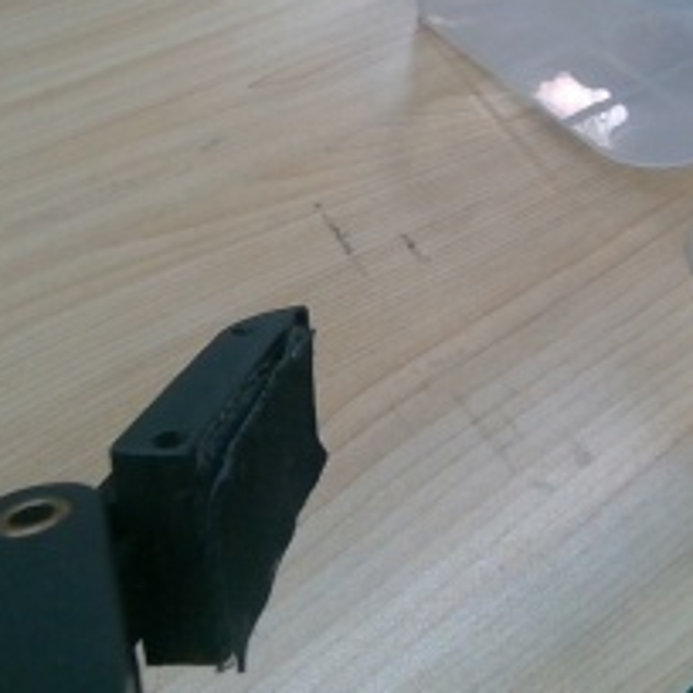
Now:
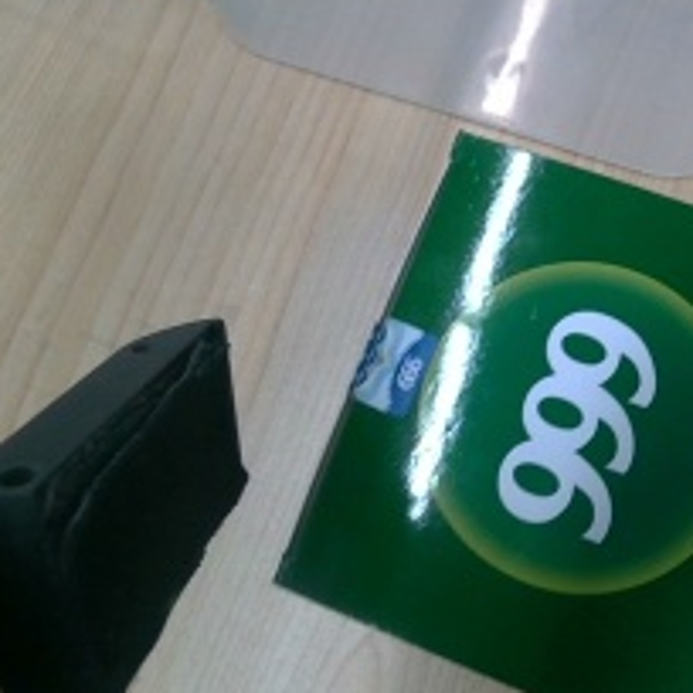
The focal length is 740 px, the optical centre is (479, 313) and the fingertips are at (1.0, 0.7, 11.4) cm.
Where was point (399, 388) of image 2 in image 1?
out of view
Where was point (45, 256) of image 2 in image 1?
[463, 325]
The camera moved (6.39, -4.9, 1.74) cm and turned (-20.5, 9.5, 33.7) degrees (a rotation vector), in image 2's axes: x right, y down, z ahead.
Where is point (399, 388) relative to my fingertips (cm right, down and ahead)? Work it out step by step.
Same point in image 1: out of view, so can't triangulate
Depth ≈ 12.7 cm
Right of the camera = (x − centre x) × depth ÷ focal length = (399 − 479) × 12.7 ÷ 740 = -1.4 cm
Down from the camera = (y − centre y) × depth ÷ focal length = (388 − 313) × 12.7 ÷ 740 = 1.3 cm
Offset = (right, down, depth) − fingertips = (-1.4, 1.3, 12.7) − (1.0, 0.7, 11.4) = (-2.4, 0.6, 1.3) cm
Would the fingertips close on that exact spot? maybe
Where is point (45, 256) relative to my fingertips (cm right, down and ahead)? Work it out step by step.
Same point in image 1: (463, 325)
Lens distortion: small
Without the rotation = (463, 325) rotated by (20.5, -9.5, -33.7) degrees = (270, 109)
Disparity in x = 270 − 45 = 225 px
Pixels from centre = 270 − 479 = -209 px
Depth = (focal length × move right − pixels from centre × move ahead) ÷ disparity = (740 × 6.39 − (-209) × 1.74) ÷ 225 = (4728.6 − (-363.66)) ÷ 225 = 5092.26 ÷ 225 = 22.6 cm
Right of the camera ≈ -13.4 cm
Down from the camera ≈ -1.7 cm
Offset = (right, down, depth) − fingertips = (-13.4, -1.7, 22.6) − (1.0, 0.7, 11.4) = (-14.4, -2.4, 11.2) cm
Would the fingertips close on that exact spot? no
